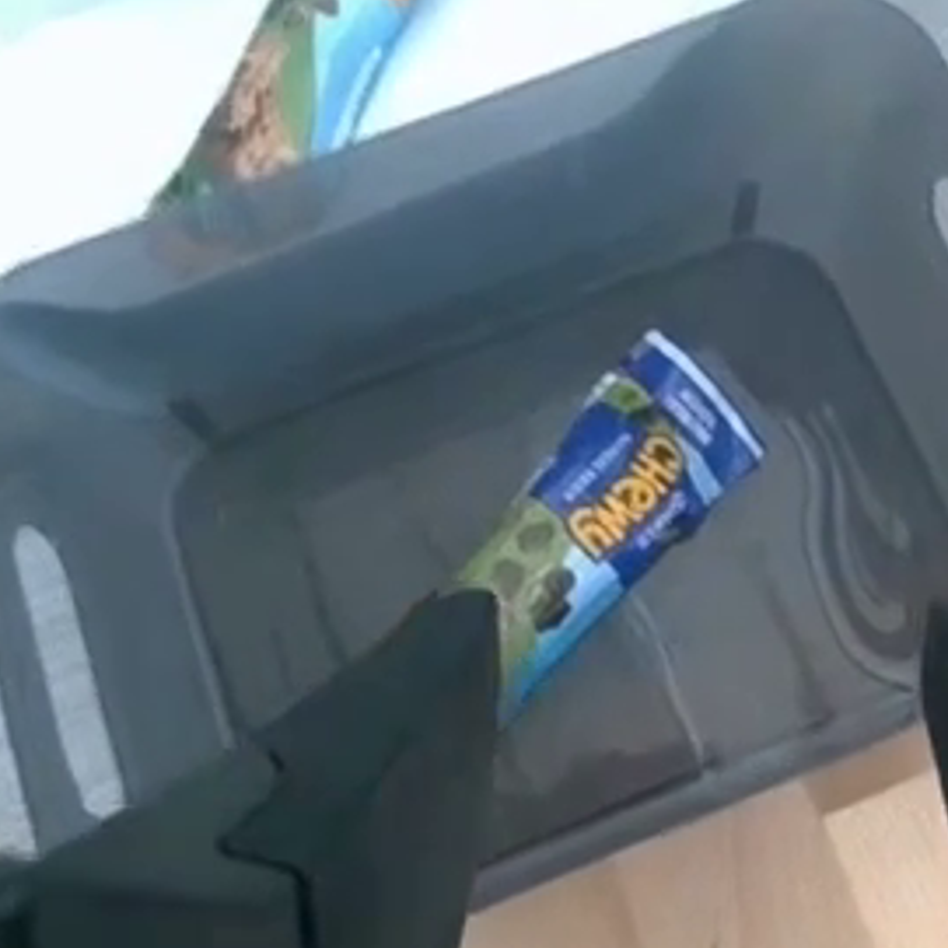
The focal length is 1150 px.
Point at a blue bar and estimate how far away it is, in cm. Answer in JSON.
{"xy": [624, 519], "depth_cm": 24.5}
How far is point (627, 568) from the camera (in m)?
0.247
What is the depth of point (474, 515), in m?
0.267
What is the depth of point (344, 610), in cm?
26.2
